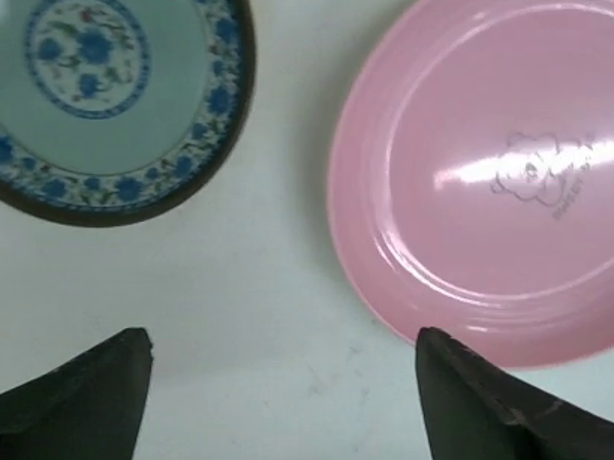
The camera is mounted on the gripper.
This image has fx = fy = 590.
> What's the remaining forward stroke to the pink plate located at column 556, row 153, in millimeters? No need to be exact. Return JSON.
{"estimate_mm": 136}
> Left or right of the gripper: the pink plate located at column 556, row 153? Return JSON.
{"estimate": "right"}
